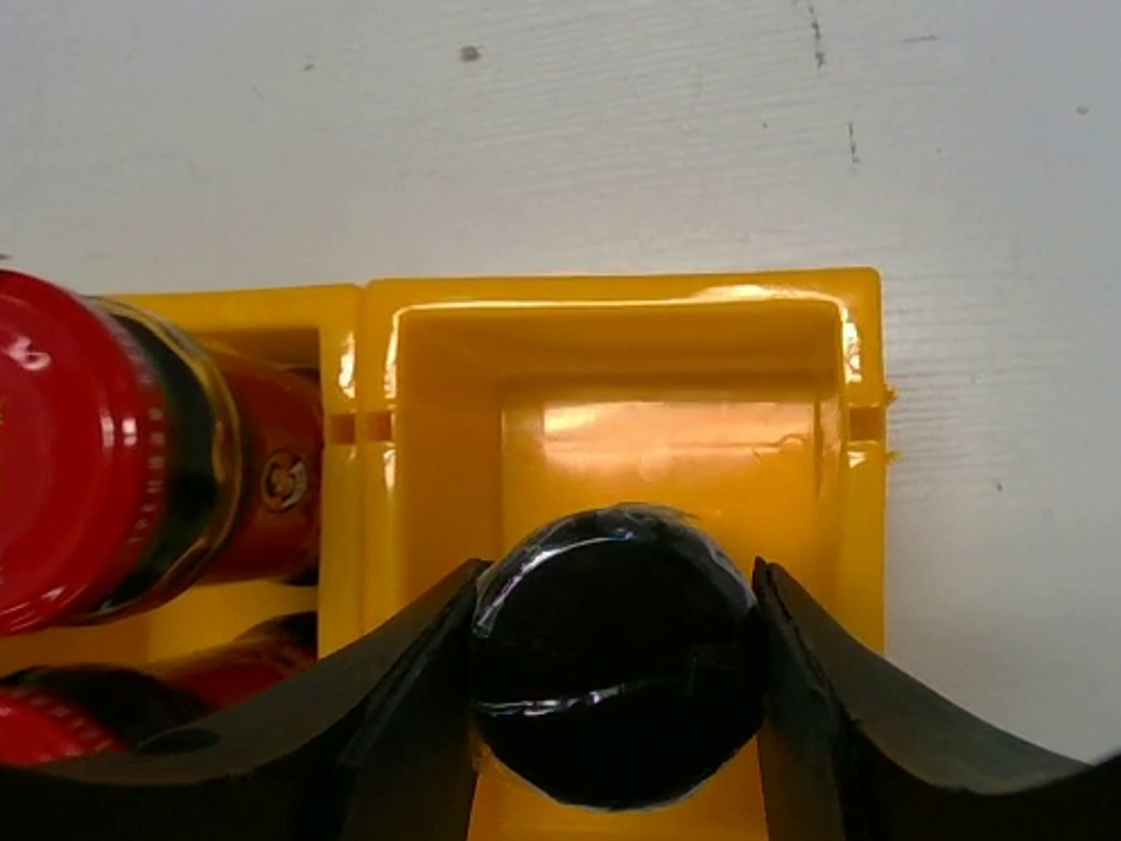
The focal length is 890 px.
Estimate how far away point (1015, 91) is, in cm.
27.0
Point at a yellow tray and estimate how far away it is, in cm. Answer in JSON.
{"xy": [498, 405], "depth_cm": 27.2}
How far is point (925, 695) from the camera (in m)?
0.09
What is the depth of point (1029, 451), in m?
0.27
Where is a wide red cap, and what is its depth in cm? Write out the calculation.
Pixel: (53, 403)
Edge pixels: (53, 285), (53, 620)
Size in the image = 620 - 285 = 335 px
Physical size ≈ 5.9 cm
Depth = focal length · physical size / size in the image = 890 · 5.9 / 335 = 15.7 cm
